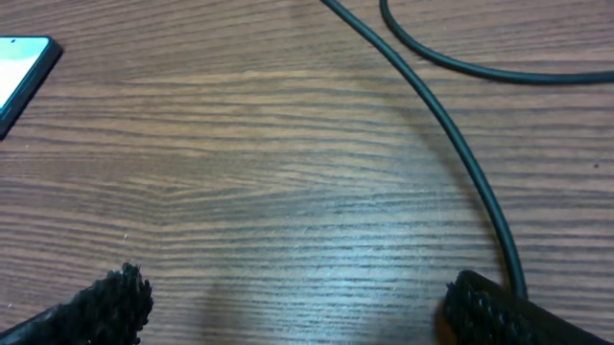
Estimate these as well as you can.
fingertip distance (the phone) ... 24.9 centimetres.
